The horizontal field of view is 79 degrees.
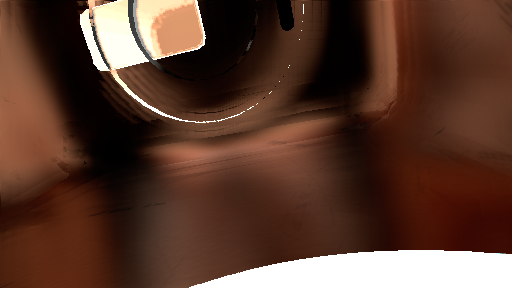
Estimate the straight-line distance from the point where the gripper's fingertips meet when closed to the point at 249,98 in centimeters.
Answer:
9.7

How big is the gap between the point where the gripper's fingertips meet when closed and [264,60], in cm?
9.8

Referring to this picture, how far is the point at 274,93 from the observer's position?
2.40 inches

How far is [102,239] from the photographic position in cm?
3.0

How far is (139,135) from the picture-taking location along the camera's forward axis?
6.6cm

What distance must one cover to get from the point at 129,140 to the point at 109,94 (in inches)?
0.41

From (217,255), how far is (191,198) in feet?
0.052

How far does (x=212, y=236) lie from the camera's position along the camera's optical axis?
0.025 metres

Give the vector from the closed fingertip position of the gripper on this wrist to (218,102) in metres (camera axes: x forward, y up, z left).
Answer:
(-0.094, -0.019, 0.012)

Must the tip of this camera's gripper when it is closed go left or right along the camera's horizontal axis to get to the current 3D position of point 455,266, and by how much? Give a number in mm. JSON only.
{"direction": "right", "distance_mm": 32}

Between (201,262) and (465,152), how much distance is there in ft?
0.080

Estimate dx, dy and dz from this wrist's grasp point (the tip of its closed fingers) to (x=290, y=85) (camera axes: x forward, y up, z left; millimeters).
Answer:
(-96, -16, -2)

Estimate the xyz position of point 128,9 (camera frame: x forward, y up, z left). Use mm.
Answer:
(58, 25, 24)

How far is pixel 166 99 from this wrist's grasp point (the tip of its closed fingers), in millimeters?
97

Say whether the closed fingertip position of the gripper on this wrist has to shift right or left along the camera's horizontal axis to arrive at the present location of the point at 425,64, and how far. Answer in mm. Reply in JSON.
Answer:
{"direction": "right", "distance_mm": 18}

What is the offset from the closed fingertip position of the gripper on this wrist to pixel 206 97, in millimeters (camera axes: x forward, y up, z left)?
(-94, -18, 15)

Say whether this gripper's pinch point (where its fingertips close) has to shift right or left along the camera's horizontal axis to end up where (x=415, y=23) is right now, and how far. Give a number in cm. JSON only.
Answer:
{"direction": "right", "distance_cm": 1.7}
